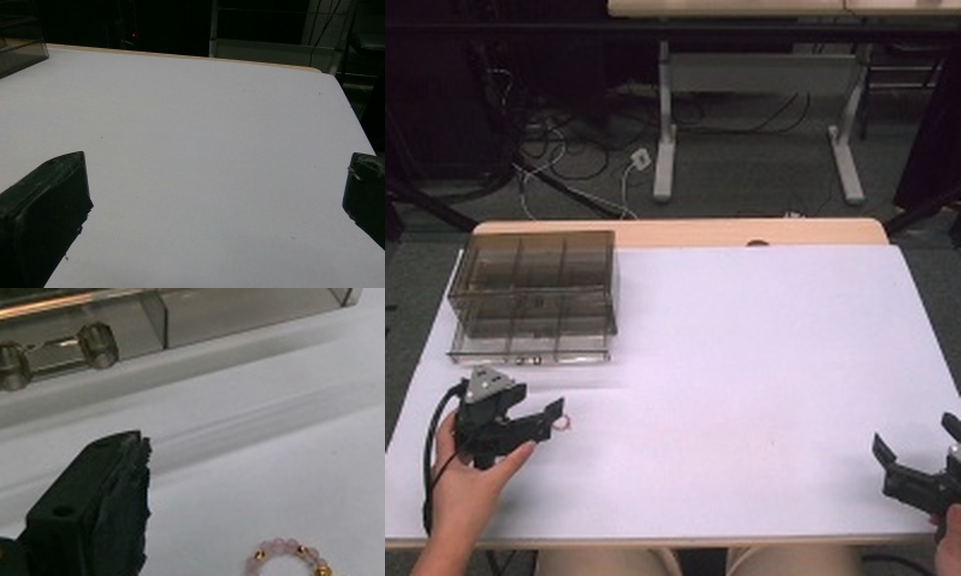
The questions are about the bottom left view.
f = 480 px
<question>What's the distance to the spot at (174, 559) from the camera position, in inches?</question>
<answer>6.1</answer>
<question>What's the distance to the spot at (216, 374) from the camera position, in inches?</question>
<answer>8.0</answer>
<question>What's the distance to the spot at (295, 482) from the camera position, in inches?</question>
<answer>6.8</answer>
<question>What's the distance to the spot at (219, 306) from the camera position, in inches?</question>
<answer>6.2</answer>
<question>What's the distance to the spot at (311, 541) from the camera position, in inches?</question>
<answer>6.2</answer>
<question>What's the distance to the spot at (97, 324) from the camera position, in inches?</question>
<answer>5.7</answer>
